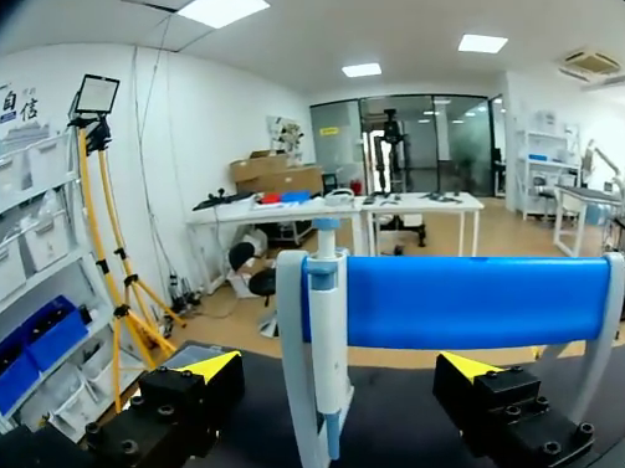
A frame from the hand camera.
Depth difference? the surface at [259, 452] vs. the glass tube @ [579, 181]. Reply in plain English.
There isn't a glass tube in this view.
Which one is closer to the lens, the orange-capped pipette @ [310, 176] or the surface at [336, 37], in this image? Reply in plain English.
I'd need a view that shows the orange-capped pipette, and this one doesn't.
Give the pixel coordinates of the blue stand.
[475, 301]
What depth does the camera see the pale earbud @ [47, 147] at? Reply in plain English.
I can't answer that: there isn't a pale earbud in the photo.
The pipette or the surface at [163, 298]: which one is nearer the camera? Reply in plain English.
Checking the pipette against the surface at [163, 298], the one with less depth is the pipette.
